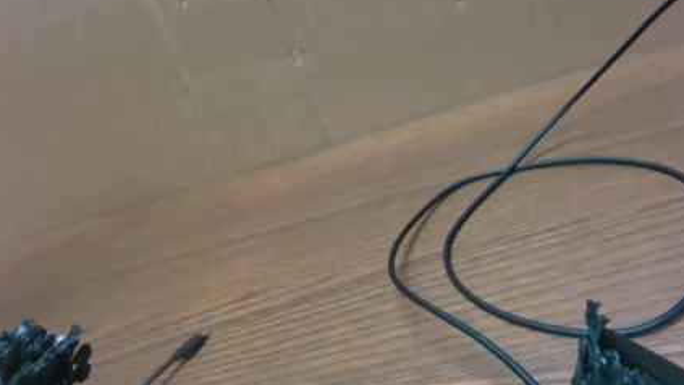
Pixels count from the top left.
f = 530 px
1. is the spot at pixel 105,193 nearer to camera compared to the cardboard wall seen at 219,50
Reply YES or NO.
NO
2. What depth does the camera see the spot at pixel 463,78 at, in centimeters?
60
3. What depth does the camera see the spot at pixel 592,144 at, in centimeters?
45
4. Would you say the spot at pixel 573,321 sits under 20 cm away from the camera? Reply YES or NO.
NO
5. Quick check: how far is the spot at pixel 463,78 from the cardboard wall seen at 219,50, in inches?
11
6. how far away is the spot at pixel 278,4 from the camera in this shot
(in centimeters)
58
